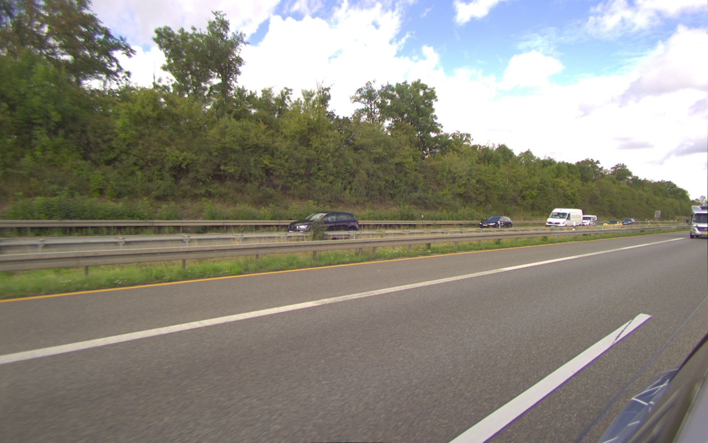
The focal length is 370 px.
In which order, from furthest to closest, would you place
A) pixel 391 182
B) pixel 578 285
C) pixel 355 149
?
pixel 355 149 → pixel 391 182 → pixel 578 285

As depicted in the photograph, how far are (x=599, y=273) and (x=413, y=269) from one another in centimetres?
489

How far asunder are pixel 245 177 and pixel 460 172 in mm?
28124

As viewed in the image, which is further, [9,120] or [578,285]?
[9,120]

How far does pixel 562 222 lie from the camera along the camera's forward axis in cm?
4094

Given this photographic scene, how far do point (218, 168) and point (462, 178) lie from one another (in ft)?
99.9

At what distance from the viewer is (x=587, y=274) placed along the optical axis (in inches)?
381

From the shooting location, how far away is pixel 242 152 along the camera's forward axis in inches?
1120

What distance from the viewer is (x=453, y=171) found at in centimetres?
4796

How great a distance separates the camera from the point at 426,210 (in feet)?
131

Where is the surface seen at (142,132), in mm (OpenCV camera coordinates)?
(-13726, -5407, 24313)

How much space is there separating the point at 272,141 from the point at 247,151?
322cm

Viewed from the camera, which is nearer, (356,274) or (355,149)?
(356,274)

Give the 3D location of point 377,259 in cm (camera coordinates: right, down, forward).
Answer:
(100, 144, 1307)

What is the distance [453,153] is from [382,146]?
13.2 m

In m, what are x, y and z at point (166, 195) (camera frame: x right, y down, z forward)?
(-11.67, -1.31, 23.40)

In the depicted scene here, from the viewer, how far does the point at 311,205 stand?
91.4ft

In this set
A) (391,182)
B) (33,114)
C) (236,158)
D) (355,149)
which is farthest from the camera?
(355,149)

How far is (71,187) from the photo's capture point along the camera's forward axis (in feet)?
66.5

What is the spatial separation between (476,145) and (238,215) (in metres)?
52.3

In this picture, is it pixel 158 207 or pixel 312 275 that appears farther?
pixel 158 207

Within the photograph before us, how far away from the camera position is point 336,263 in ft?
38.5

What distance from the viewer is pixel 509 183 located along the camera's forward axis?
184 feet
